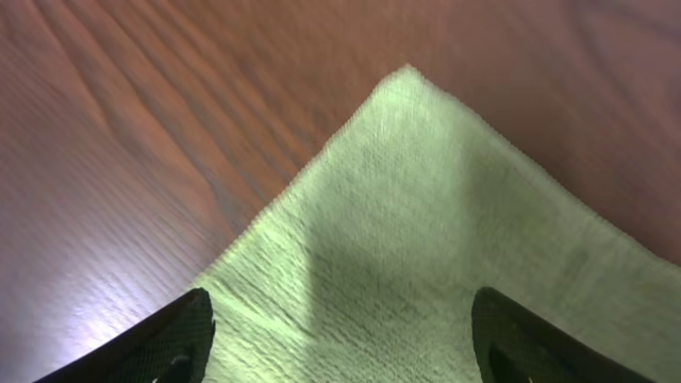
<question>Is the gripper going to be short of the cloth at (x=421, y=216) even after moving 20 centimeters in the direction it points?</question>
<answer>no</answer>
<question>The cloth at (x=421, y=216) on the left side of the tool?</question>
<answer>no</answer>
